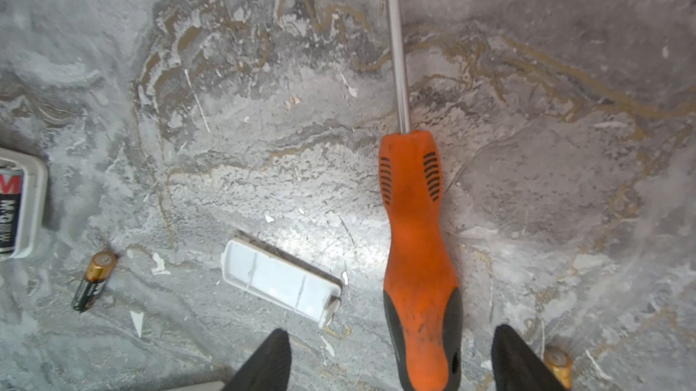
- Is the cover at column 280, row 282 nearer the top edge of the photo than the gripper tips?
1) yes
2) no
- 1
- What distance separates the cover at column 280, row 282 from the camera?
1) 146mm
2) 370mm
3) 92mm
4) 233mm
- 1
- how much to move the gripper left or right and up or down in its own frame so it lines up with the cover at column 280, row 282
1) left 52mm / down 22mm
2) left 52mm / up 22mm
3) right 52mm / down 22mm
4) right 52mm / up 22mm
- 1
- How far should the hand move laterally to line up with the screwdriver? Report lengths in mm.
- Right 12mm
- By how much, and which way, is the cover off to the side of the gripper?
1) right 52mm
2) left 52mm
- 2
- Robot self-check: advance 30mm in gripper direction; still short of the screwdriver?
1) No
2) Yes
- 1
